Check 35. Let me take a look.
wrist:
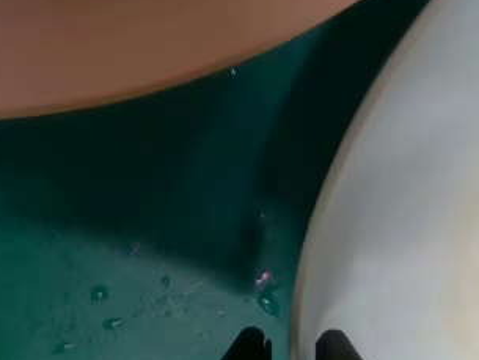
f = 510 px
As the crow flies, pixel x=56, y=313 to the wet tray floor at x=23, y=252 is 1.5 cm.
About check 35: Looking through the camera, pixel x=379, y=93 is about 8.8 cm away.
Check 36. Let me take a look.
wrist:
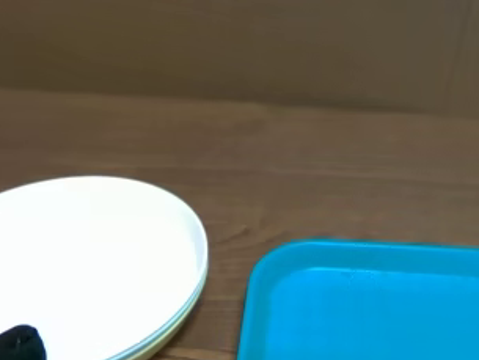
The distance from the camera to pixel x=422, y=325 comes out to 31.0 cm.
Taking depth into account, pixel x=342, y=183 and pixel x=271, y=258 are 14.7 cm apart.
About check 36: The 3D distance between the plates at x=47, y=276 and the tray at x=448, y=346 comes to 26.0 cm.
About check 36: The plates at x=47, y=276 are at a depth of 35.2 cm.
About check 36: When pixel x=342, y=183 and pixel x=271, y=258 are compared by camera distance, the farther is pixel x=342, y=183.
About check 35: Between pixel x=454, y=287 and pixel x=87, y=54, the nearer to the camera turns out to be pixel x=87, y=54.
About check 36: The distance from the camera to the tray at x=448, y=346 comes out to 29.6 cm.
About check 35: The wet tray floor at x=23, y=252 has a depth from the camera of 10.0 cm.
